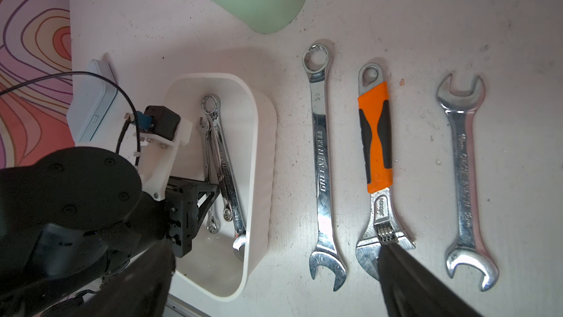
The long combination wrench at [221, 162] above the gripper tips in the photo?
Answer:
yes
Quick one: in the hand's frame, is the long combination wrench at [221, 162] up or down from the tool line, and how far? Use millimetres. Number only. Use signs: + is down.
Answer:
93
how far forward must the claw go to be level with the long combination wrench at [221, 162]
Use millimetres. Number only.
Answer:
208
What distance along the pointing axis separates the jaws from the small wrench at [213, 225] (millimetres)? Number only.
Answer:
179
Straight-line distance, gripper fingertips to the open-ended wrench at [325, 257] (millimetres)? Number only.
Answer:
181
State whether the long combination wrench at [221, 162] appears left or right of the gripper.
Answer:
left
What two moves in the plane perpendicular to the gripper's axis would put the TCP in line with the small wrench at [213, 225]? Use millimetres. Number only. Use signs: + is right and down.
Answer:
-112, 186
